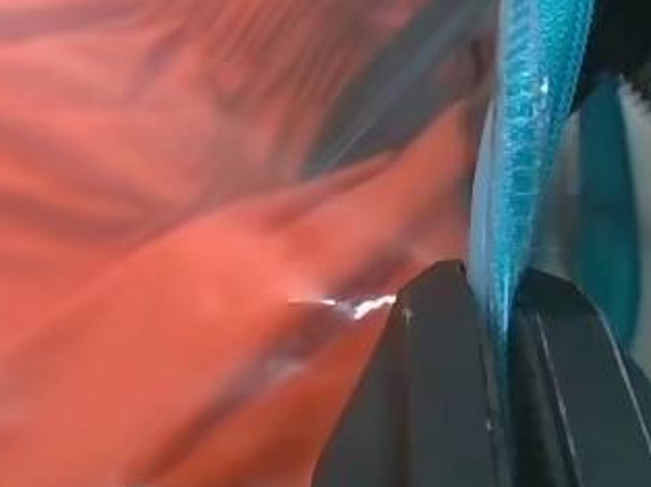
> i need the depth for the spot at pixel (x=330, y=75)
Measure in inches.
6.0
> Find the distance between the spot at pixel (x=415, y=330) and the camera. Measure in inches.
2.9
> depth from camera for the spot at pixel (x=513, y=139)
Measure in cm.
8.4
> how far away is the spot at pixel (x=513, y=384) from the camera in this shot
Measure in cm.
7.2
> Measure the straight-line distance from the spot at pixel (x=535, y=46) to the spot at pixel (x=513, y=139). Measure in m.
0.011
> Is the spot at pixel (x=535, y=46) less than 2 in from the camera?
No
